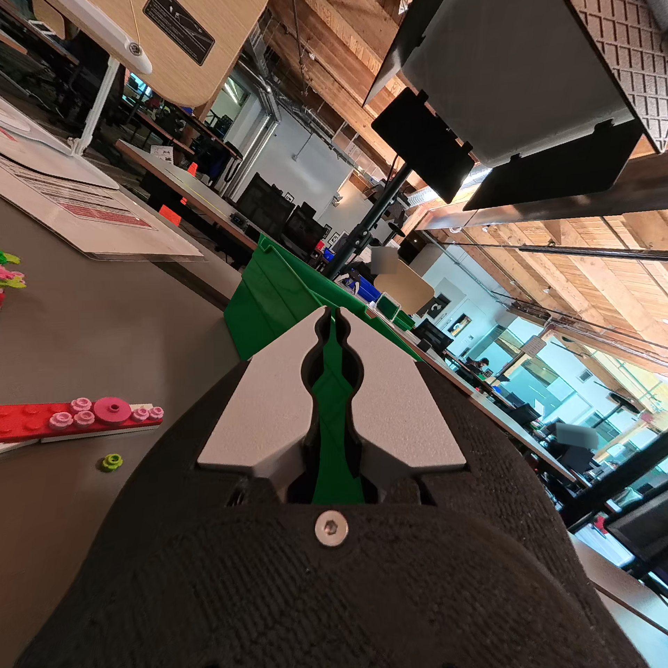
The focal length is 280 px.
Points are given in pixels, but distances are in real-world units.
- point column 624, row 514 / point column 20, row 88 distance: 6.3m
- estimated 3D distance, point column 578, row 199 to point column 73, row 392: 3.4m
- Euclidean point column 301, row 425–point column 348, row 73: 6.3m
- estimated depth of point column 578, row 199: 2.4m
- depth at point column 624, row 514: 1.0m
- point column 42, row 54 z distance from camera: 3.0m
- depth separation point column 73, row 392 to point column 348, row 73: 4.5m
